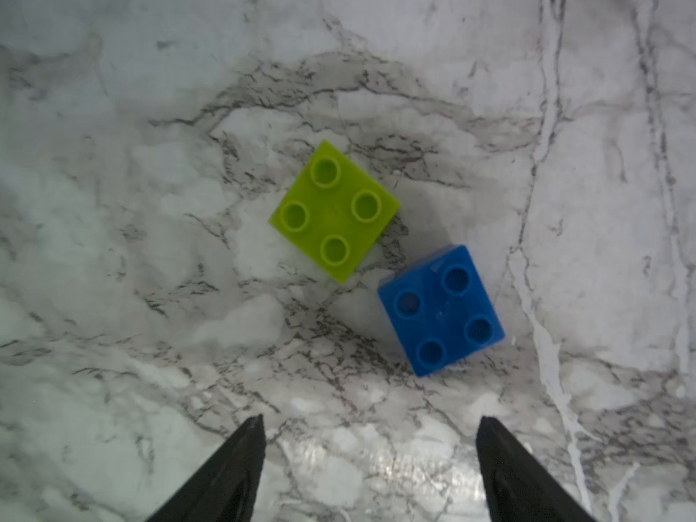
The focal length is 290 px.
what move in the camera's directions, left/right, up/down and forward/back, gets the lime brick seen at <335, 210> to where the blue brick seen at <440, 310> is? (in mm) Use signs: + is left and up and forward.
(-33, -30, 0)
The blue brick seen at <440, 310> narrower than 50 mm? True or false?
True
